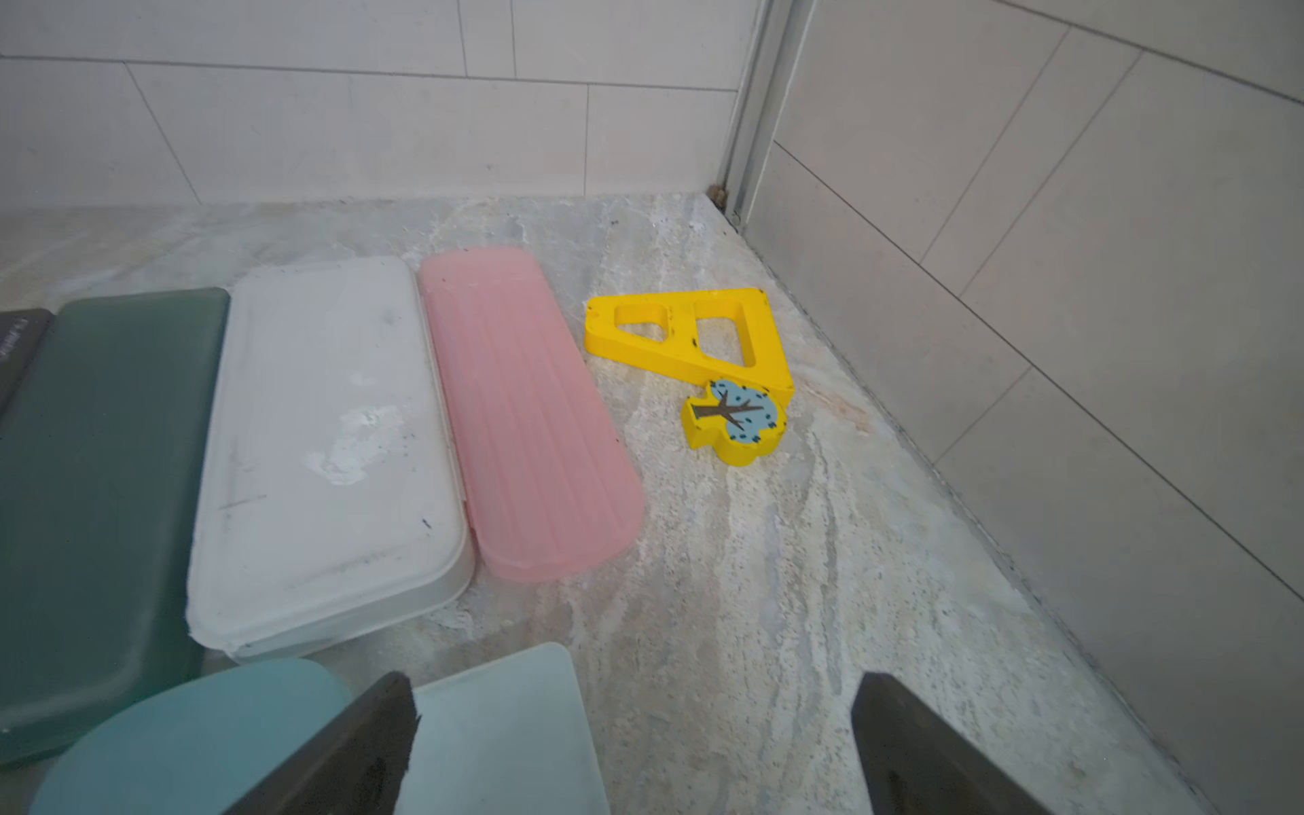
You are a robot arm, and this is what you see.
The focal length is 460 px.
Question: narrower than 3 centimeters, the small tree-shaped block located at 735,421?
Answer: nope

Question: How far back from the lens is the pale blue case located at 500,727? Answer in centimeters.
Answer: approximately 15.0 centimeters

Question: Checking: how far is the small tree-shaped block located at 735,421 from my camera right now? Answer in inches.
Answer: approximately 9.7 inches

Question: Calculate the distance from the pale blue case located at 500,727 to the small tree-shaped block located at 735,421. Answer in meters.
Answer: approximately 0.167 meters

